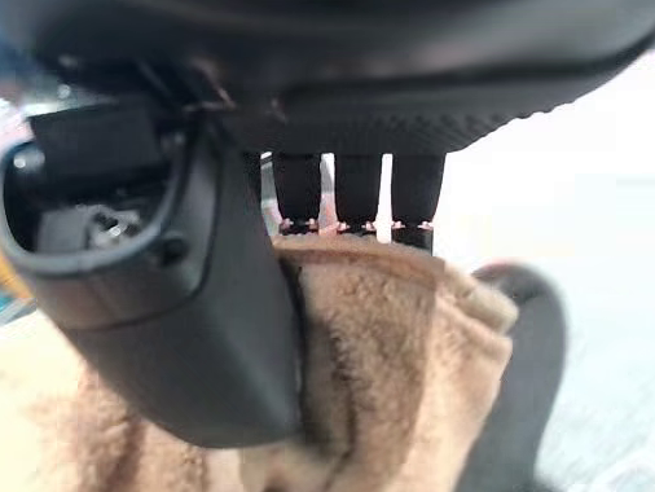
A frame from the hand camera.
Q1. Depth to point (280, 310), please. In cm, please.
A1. Its depth is about 8.5 centimeters.

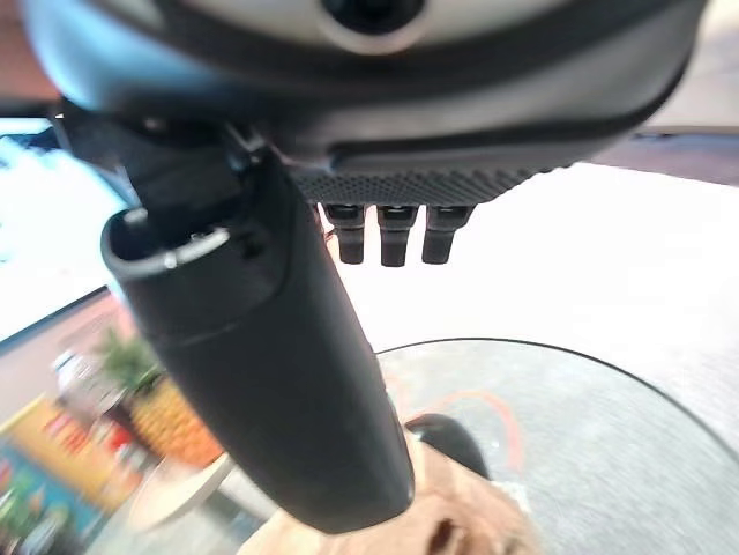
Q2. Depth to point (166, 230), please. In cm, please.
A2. Its depth is about 6.2 centimeters.

